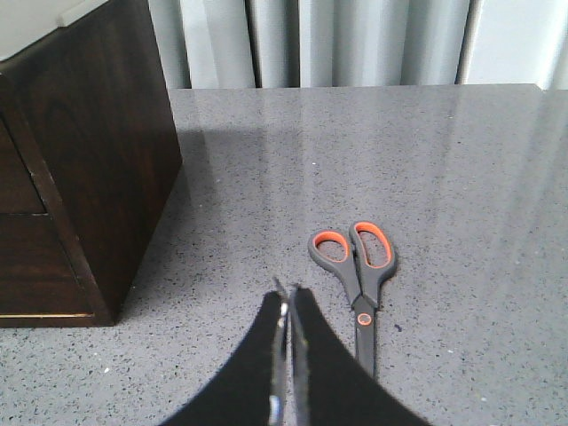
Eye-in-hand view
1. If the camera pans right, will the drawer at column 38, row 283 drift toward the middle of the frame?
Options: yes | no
no
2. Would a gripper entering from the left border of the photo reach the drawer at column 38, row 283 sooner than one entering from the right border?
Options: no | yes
yes
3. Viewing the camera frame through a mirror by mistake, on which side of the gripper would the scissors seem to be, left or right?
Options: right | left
left
